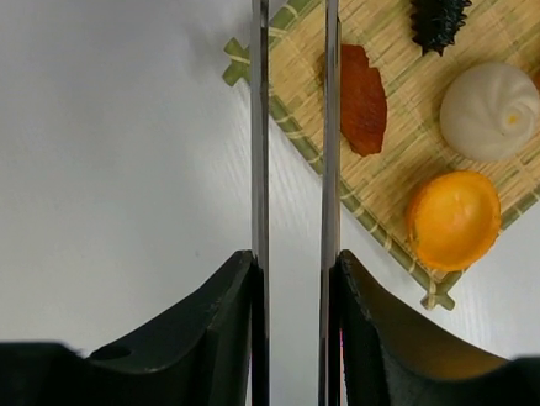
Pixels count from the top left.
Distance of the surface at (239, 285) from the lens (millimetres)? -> Approximately 113 millimetres.
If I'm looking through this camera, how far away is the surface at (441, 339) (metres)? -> Approximately 0.080 metres.
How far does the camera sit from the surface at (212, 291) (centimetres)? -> Approximately 11.0 centimetres.
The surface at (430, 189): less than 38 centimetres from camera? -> Yes.
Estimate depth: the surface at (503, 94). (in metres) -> Approximately 0.264 metres.
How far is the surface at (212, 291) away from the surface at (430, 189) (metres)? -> Approximately 0.204 metres.
